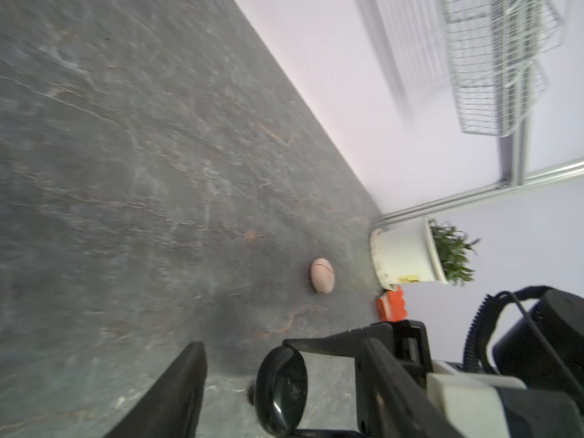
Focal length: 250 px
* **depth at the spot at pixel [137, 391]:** 0.16 metres
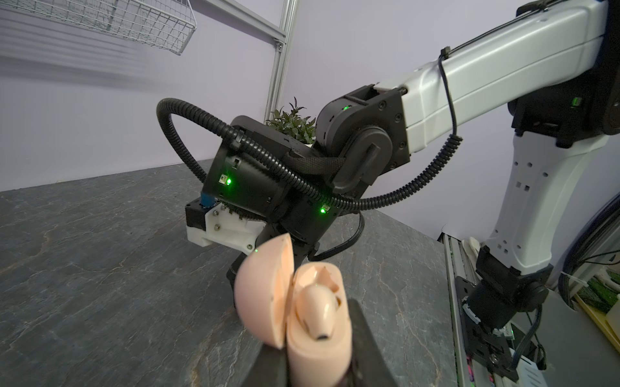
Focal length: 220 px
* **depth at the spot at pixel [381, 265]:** 0.46 metres
